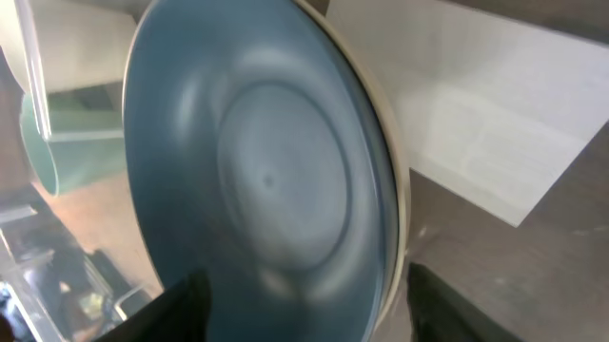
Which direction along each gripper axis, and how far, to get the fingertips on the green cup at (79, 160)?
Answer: left by 18.2 centimeters, down by 2.5 centimeters, forward by 15.7 centimeters
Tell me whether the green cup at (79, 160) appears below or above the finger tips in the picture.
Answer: above
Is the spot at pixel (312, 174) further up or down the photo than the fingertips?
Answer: up
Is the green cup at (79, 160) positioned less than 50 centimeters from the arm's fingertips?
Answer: yes
